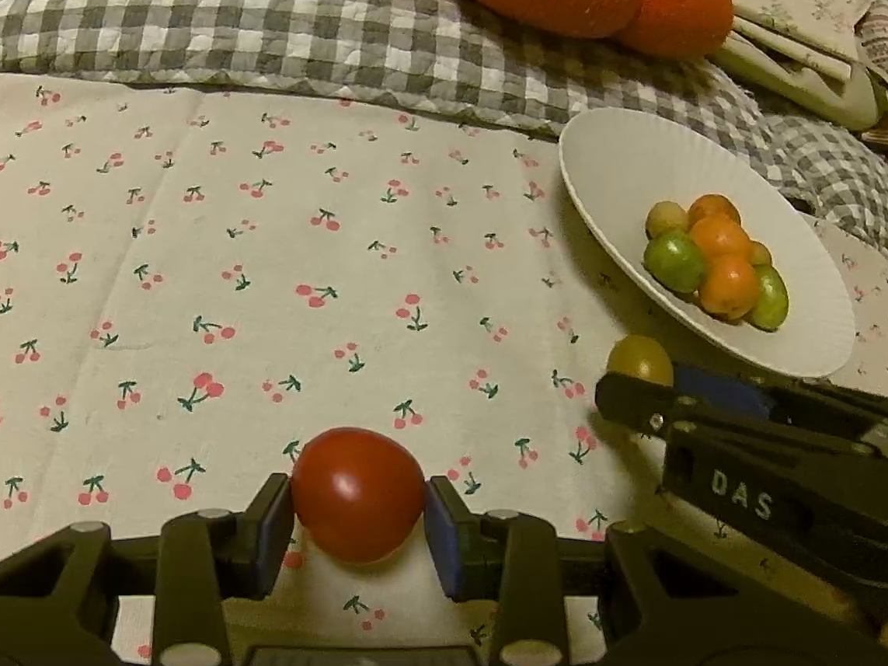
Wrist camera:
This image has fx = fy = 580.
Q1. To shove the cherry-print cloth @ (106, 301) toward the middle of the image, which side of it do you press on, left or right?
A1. left

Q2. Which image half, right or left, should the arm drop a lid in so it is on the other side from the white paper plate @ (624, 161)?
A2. left

